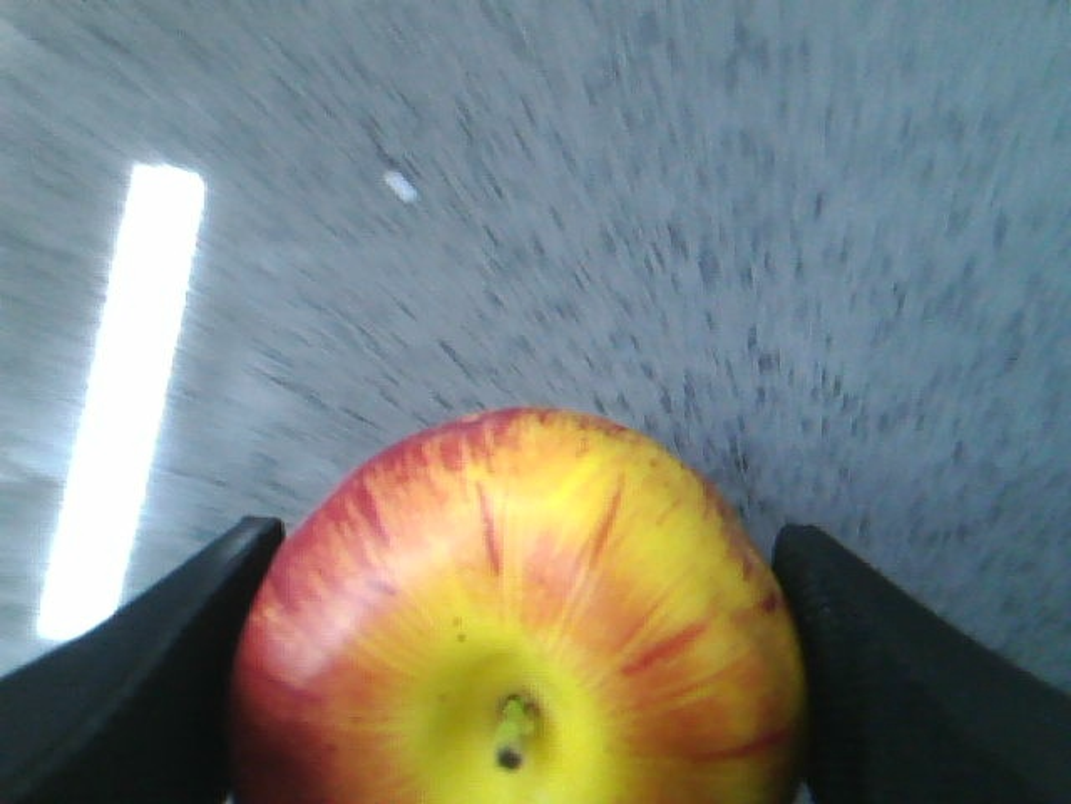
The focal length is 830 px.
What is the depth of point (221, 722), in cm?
9.4
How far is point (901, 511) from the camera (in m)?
0.18
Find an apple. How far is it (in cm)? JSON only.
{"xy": [526, 612], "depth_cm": 8.6}
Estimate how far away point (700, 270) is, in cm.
18.7
